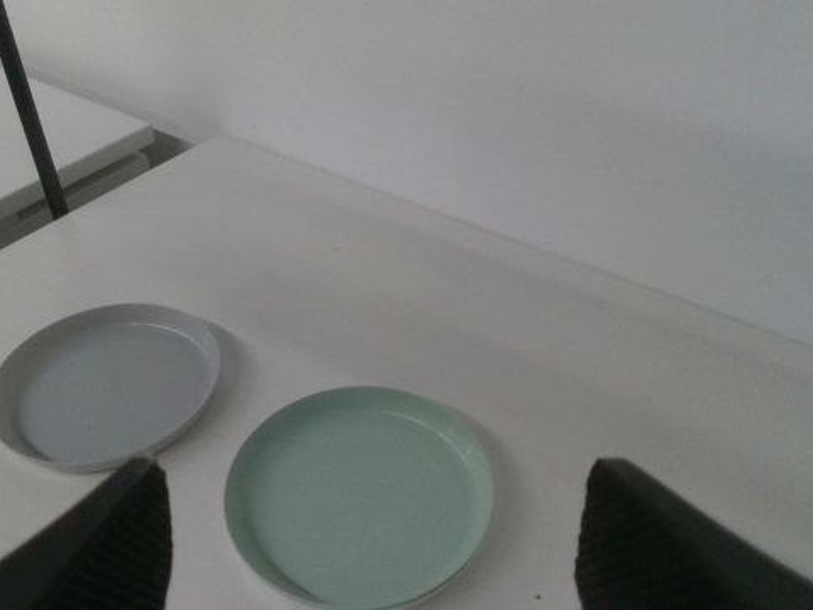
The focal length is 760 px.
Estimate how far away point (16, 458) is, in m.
0.586
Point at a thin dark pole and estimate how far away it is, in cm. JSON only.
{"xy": [24, 102], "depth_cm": 79.9}
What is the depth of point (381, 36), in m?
0.747
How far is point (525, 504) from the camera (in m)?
0.527
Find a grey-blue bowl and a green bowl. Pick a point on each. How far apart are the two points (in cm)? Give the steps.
Grey-blue bowl: pixel (109, 382), depth ~ 64.6 cm
Green bowl: pixel (359, 492), depth ~ 54.0 cm
Difference in the image plane ~ 21.7 cm
Depth difference = 64.6 - 54.0 = 10.6 cm
Straight-line distance = sqrt(difference in the image plane**2 + depth difference**2) = sqrt(21.7**2 + 10.6**2) = 24.2 cm
